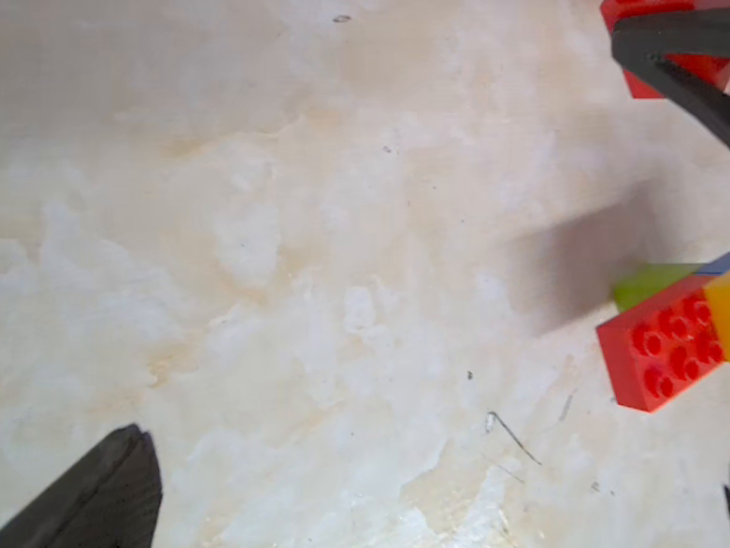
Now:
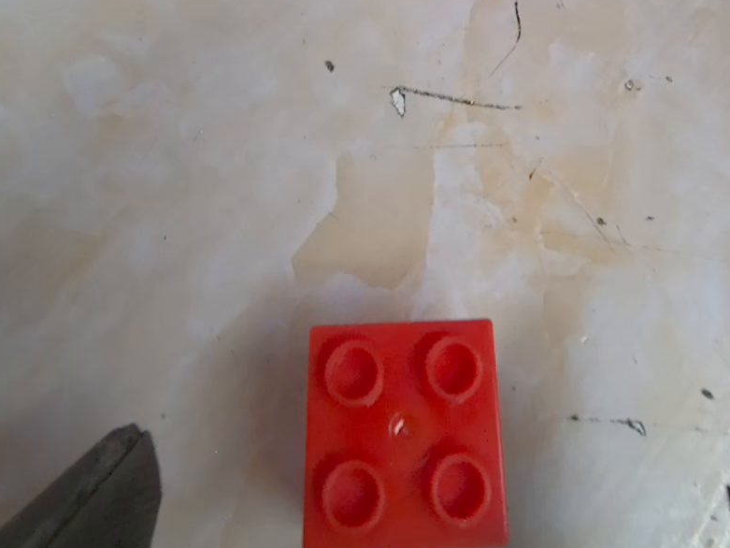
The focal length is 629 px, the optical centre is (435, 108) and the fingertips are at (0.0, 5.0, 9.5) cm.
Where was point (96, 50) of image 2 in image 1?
[368, 286]
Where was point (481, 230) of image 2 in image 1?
[489, 527]
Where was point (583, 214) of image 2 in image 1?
out of view
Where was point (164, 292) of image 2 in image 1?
[338, 466]
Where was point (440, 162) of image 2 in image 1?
[490, 473]
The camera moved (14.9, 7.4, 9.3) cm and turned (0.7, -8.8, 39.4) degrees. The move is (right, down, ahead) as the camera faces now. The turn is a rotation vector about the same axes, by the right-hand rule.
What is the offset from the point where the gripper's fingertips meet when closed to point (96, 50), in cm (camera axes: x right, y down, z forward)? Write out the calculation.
In image 1: (368, 286)
Lens distortion: small
With the camera's turn undone = (368, 286) rotated by (-0.7, 8.8, -39.4) degrees = (590, 265)
Disparity in x = 590 − 96 = 494 px
Pixels from centre = 590 − 435 = 155 px
Depth = (focal length × move right − pixels from centre × move ahead) / disparity = (629 × 14.9 − 155 × 9.3) / 494 = (9372.1 − 1441.5) / 494 = 7930.6 / 494 = 16.1 cm
Right of the camera = (x − centre x) × depth / focal length = (96 − 435) × 16.1 / 629 = -8.7 cm
Down from the camera = (y − centre y) × depth / focal length = (50 − 108) × 16.1 / 629 = -1.5 cm
From the fingertips = (right, down, depth) − fingertips = (-8.7, -1.5, 16.1) − (0.0, 5.0, 9.5) = (-8.7, -6.5, 6.6) cm
Between the fingers? no
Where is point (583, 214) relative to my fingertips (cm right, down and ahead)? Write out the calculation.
In image 1: out of view, so can't triangulate
Estimated depth ≈ 16.0 cm
Right of the camera ≈ 3.8 cm
Down from the camera ≈ 2.5 cm
From the fingertips = (right, down, depth) − fingertips = (3.8, 2.5, 16.0) − (0.0, 5.0, 9.5) = (3.8, -2.5, 6.5) cm
Between the fingers? no
